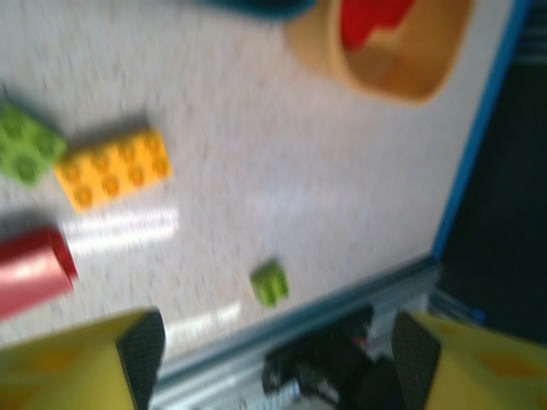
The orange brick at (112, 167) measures 3.4 centimeters across.
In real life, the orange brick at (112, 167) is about 6.3 centimeters long.
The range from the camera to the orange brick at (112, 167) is 19.9 centimeters.
